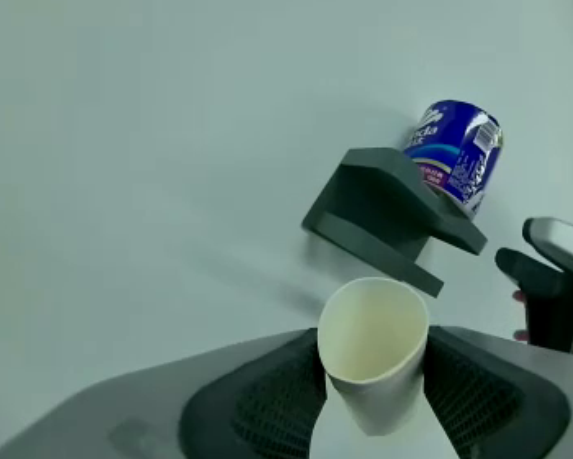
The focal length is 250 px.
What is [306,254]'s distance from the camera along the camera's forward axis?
27.1 cm

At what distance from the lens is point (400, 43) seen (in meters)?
0.226

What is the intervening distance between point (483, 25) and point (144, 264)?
1.834 feet

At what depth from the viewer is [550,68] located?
0.269 meters

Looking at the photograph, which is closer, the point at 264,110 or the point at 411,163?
the point at 411,163

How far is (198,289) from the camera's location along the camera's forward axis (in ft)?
0.852

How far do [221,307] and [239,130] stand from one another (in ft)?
0.585

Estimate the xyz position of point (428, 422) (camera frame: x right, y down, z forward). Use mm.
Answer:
(258, 414, 390)

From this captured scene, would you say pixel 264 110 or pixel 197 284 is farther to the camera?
pixel 197 284

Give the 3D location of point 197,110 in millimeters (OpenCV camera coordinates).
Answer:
(-86, -105, 219)

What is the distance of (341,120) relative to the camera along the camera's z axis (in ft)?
0.795

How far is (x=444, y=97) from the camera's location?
0.829 feet

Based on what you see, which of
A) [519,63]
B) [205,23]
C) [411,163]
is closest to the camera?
[411,163]

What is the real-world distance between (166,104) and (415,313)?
0.251 meters

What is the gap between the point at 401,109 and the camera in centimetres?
24.8

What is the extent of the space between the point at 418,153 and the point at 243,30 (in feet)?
0.681

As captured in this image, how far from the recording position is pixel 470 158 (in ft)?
0.564

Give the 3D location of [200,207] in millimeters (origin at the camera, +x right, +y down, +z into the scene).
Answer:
(-81, -20, 241)

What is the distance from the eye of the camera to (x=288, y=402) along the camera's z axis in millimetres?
69

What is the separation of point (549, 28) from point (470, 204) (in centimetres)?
60.7

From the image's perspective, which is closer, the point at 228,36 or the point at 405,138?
the point at 228,36

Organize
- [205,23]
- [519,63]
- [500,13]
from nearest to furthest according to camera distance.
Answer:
1. [205,23]
2. [500,13]
3. [519,63]

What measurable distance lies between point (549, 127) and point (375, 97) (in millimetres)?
466
